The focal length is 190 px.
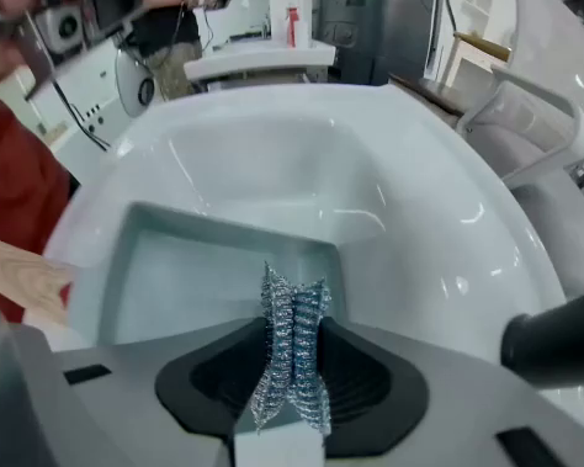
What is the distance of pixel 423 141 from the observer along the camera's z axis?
14.5 cm

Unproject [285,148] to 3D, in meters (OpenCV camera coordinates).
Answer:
(-0.008, -0.098, 0.202)

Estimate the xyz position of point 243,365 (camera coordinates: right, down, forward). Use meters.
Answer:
(-0.024, 0.064, 0.079)

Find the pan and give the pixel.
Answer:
[180,275]

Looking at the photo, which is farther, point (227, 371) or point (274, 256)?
point (274, 256)

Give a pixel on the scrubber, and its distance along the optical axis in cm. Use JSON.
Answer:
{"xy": [295, 329], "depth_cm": 10.0}

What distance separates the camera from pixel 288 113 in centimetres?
18.4

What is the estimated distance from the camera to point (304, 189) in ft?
0.76

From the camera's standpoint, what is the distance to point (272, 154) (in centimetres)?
20.6

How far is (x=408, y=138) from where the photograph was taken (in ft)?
0.49

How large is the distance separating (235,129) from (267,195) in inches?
3.45

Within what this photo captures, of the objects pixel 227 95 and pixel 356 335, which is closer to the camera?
pixel 356 335

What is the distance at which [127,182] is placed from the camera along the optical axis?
14.5 cm

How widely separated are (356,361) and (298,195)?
198 millimetres

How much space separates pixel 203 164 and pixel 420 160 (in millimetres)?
228

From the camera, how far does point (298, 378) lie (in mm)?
92

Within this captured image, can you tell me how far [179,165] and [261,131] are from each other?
0.347 feet

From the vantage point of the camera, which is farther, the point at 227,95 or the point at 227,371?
the point at 227,95

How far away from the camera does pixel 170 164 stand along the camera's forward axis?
0.19 meters
